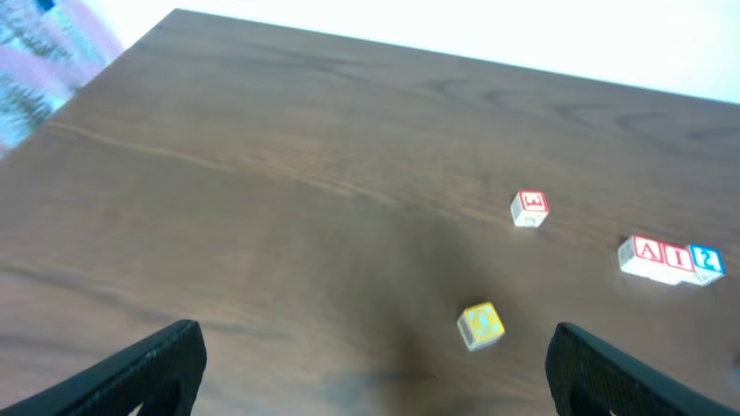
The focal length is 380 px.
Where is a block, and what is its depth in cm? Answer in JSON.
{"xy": [479, 322], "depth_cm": 34.5}
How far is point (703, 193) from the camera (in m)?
0.49
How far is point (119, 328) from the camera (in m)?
0.36
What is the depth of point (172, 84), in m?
0.57
